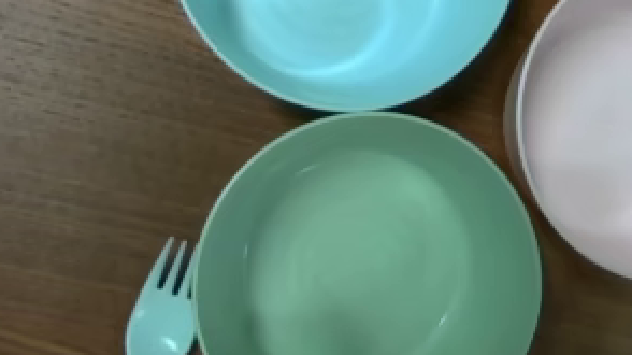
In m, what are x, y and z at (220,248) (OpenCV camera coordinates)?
(-0.033, 0.025, 0.247)

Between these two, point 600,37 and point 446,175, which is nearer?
point 446,175

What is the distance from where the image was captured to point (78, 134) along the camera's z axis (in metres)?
0.271

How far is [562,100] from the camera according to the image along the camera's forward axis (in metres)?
0.284

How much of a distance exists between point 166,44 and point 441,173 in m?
0.117

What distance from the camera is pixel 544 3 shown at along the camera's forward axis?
0.283 m

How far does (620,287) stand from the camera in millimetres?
291

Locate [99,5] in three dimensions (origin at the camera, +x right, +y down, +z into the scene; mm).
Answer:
(-82, -66, 270)

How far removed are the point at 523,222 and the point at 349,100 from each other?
0.076 metres

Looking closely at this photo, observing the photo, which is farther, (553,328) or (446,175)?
(553,328)

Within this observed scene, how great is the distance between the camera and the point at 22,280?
271 mm

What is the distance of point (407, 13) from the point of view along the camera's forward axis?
276 mm

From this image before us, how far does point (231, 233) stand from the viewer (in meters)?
0.252

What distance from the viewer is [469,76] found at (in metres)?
0.282

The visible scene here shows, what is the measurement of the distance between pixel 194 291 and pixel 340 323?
7.2 cm

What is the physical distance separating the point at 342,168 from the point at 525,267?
0.079 metres

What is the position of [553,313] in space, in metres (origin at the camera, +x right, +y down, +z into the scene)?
(0.100, 0.057, 0.289)

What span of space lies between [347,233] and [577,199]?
9.7 centimetres

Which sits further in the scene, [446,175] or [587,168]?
[587,168]

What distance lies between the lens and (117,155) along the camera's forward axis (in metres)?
0.272
